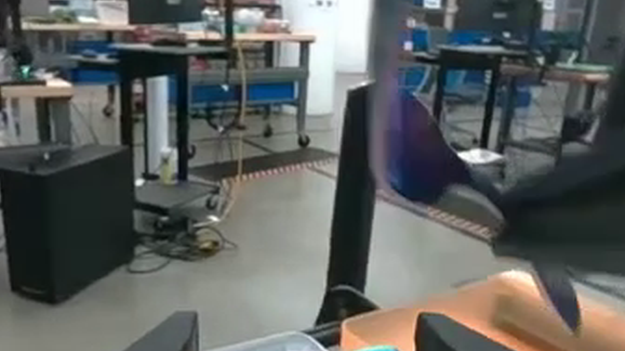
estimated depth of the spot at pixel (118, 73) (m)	3.35
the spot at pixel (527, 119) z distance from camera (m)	5.25
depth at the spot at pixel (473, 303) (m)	0.70
